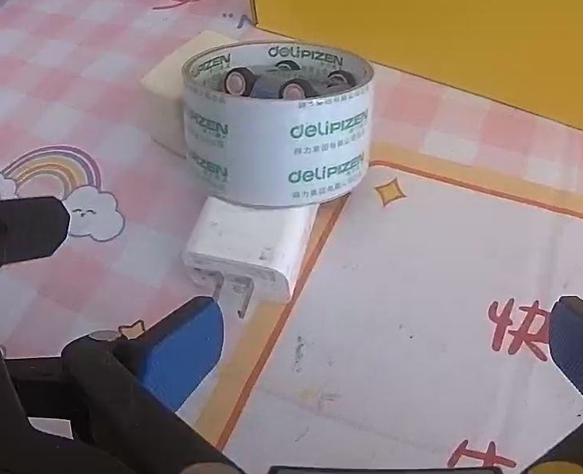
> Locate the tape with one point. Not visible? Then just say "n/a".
(x=277, y=134)
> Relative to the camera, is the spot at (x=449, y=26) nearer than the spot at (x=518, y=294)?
No.
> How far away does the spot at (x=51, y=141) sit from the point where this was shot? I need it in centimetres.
About 31.1 centimetres.
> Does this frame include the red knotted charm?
No.
